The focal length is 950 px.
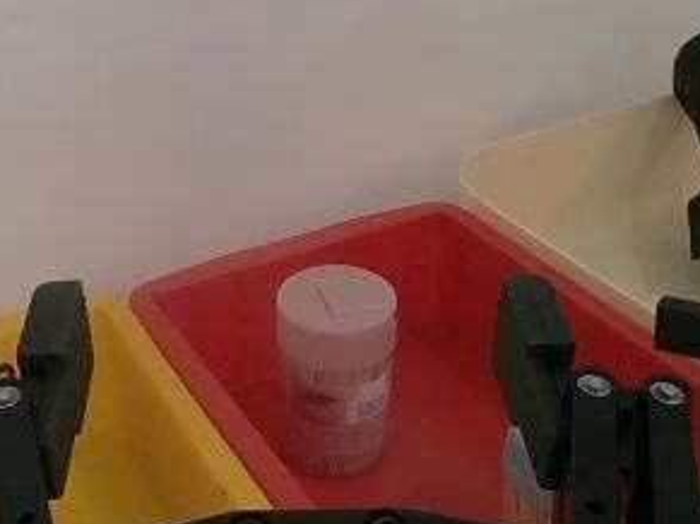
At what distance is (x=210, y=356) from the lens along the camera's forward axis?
451mm

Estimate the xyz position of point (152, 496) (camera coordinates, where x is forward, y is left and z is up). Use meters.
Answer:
(0.410, 0.086, -0.102)

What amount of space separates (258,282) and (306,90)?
135 millimetres

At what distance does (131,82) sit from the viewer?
1.548 ft

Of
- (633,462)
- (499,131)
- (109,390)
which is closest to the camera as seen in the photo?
(633,462)

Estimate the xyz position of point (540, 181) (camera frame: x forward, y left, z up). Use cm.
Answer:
(60.8, -11.8, 5.1)

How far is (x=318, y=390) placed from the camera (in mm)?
405

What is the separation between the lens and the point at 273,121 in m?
0.54

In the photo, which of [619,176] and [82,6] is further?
[619,176]

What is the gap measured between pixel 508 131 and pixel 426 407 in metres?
0.24

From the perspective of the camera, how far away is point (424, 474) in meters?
0.44

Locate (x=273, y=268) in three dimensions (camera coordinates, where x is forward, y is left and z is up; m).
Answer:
(0.463, 0.038, -0.003)

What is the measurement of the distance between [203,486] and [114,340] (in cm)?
9.2

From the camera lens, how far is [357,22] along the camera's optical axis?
53.7cm

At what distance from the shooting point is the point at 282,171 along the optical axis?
555mm

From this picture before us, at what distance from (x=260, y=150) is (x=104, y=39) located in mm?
119

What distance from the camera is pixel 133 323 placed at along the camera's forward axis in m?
0.41

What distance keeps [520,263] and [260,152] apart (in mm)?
165

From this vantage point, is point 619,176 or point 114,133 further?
point 619,176

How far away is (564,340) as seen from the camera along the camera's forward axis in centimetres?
16.3

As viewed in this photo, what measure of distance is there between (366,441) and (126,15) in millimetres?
233

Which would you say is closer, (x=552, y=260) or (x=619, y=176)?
(x=552, y=260)

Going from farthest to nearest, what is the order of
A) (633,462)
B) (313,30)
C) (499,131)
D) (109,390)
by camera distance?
(499,131), (313,30), (109,390), (633,462)
